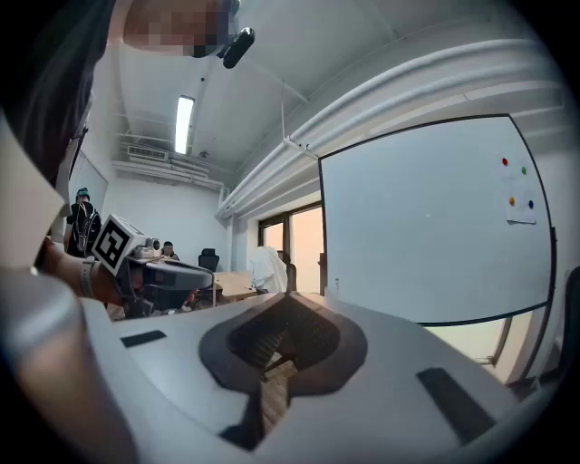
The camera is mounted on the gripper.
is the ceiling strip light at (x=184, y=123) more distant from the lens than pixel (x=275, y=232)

No

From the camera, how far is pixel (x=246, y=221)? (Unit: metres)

Approx. 2.807 metres

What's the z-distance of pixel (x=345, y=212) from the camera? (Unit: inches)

Approx. 25.6 inches

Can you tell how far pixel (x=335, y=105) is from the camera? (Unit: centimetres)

Approx. 65.5 centimetres

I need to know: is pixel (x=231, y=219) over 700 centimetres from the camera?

No

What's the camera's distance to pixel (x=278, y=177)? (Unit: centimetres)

Approx. 151.9 centimetres

